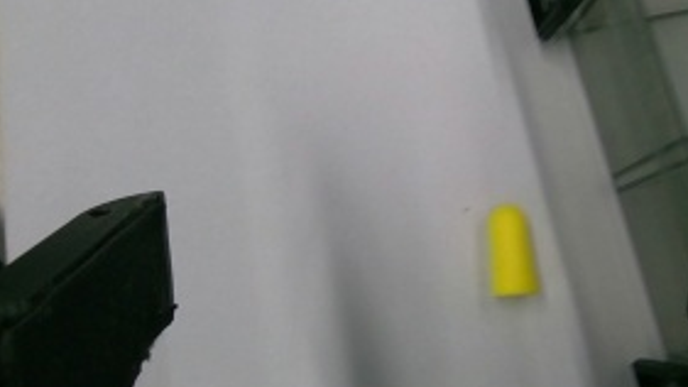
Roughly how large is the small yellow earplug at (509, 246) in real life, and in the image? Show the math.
True span ~ 2.4 cm
Edge pixels: (503, 204), (516, 294)
Span in the image = sqrt((516 - 503)**2 + (294 - 204)**2) = 91 px
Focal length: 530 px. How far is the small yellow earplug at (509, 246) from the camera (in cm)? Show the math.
Distance = focal length * true span / span in the image = 530 * 2.4 / 91 = 14.0 cm
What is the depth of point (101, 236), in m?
0.070
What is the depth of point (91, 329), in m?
0.066
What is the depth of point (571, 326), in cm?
14.4
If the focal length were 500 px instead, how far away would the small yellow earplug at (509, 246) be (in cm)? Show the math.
Distance = focal length * true span / span in the image = 500 * 2.4 / 91 = 13.2 cm
